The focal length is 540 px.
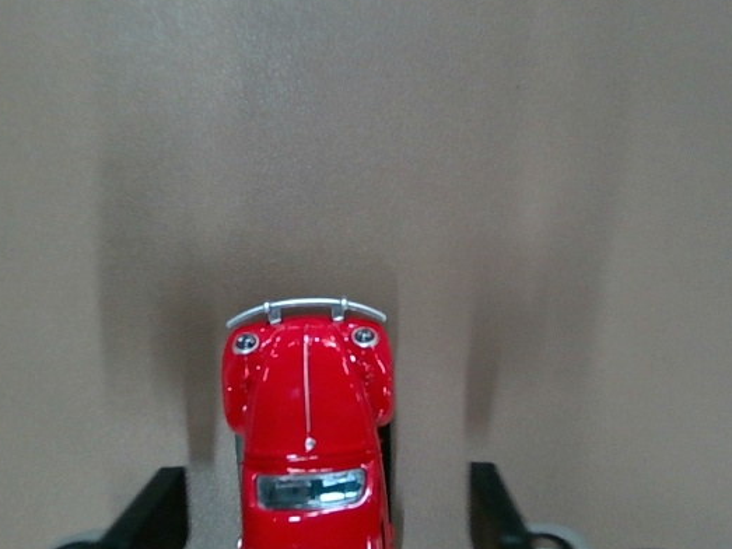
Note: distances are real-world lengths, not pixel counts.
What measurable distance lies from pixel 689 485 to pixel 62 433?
0.191 meters

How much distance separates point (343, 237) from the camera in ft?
0.499

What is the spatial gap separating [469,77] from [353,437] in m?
0.100

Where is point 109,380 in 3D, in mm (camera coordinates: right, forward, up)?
(-72, 152, -30)

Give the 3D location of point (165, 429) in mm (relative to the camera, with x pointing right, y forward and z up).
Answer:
(-58, 155, -45)

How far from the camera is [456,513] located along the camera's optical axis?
0.166 meters

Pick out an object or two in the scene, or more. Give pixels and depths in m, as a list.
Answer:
- red beetle toy (311,472): 0.125 m

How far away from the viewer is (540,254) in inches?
6.20

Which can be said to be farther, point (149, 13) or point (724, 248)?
point (724, 248)

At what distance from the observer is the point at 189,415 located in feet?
0.509

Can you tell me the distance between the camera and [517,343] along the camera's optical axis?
0.526ft

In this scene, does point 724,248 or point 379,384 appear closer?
point 379,384

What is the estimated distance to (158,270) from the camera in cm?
14.9

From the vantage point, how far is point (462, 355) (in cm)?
15.9

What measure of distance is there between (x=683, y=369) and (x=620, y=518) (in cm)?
5.2

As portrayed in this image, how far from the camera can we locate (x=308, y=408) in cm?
12.9

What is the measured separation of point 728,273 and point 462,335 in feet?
0.274
